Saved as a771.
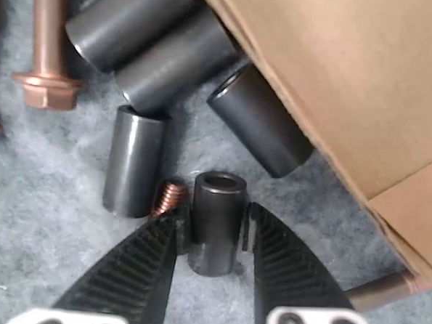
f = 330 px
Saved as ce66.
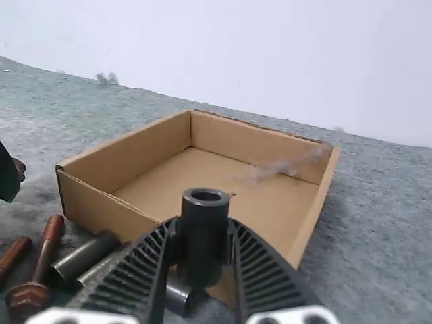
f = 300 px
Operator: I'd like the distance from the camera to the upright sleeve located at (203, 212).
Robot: approximately 0.110 m
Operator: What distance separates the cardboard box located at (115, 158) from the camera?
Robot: approximately 0.252 m
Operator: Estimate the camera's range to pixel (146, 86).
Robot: approximately 0.520 m
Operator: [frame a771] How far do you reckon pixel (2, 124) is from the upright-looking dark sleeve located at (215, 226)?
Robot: approximately 0.081 m
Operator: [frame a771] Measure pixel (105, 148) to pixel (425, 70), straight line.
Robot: approximately 0.115 m
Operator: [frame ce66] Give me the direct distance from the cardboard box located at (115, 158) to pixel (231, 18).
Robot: approximately 0.277 m
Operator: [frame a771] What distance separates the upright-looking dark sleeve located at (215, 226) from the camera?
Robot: approximately 0.112 m
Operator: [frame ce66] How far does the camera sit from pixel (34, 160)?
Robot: approximately 0.292 m
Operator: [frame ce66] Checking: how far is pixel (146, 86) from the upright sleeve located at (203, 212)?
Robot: approximately 0.453 m
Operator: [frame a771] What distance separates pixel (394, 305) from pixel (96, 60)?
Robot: approximately 0.154 m
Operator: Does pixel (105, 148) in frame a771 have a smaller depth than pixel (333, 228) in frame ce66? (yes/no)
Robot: yes
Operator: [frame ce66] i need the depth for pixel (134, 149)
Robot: approximately 0.267 m
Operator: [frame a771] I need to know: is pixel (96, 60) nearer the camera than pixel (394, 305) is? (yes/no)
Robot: yes
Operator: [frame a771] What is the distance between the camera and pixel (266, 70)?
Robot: approximately 0.071 m
